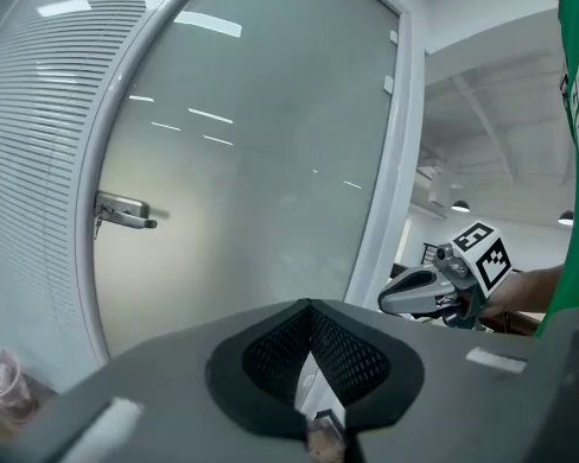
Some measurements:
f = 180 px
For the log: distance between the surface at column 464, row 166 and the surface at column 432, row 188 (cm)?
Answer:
~153.6 cm
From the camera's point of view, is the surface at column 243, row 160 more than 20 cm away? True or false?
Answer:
True.
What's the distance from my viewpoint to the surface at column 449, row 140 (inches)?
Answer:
Around 101.0 in.
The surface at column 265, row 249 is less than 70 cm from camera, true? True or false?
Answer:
True.
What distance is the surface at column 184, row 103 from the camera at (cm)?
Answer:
About 38.3 cm from the camera.
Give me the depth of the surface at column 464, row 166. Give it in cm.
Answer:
That's 296.5 cm.
